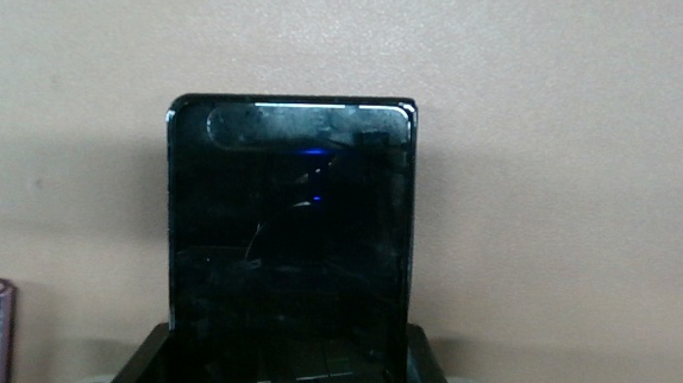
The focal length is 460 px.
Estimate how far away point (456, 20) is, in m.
0.135
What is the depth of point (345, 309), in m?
0.132
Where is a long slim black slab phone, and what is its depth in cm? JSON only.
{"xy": [292, 188], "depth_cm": 12.8}
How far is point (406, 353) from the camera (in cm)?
13.4
